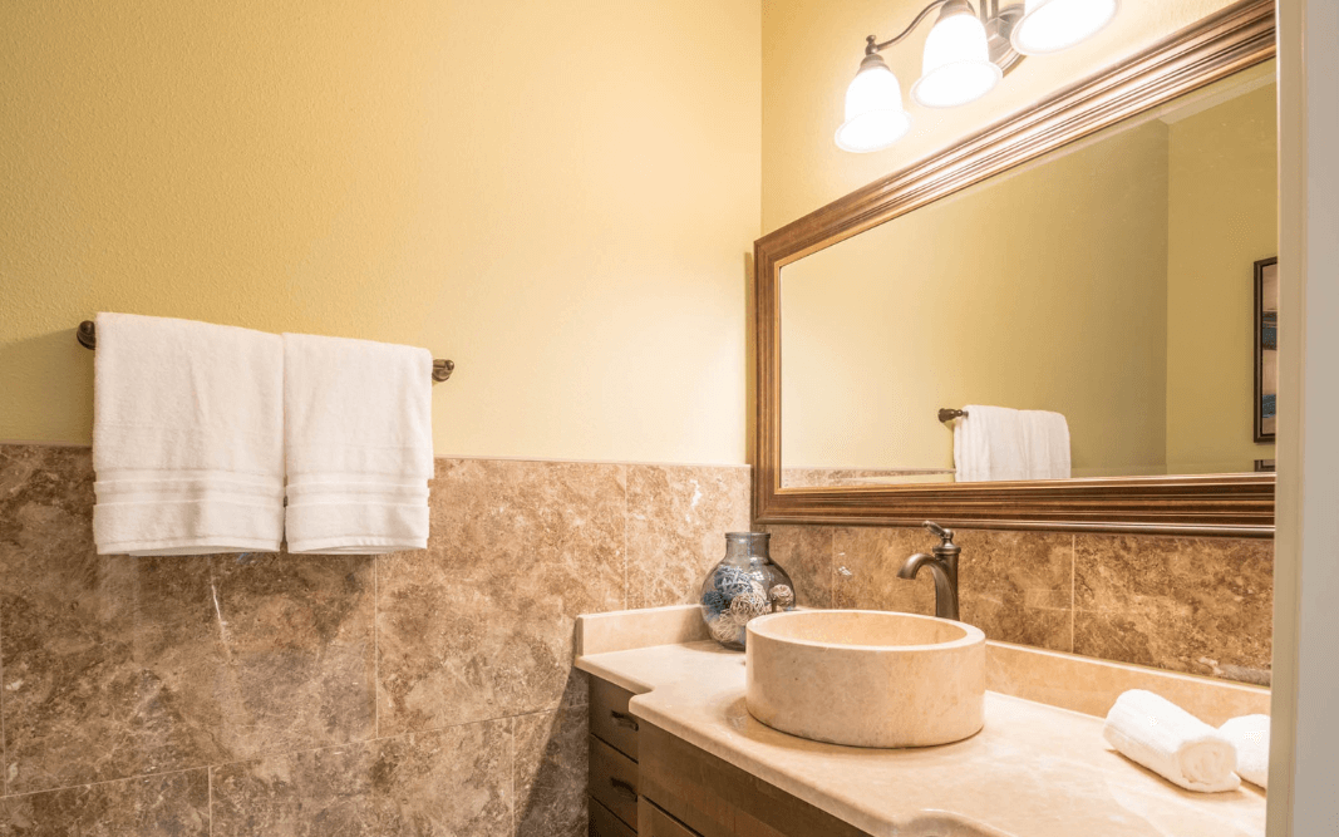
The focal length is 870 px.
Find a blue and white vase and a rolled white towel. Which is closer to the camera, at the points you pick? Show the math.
Blue and white vase: pixel (743, 589), depth ≈ 183.0 cm
Rolled white towel: pixel (1172, 742), depth ≈ 111.1 cm
Compare the depths: 111.1 < 183.0
Answer: rolled white towel
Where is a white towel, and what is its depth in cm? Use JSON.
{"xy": [186, 437], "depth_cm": 140.7}
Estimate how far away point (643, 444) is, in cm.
201.7
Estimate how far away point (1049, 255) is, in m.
1.536
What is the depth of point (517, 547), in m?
1.800
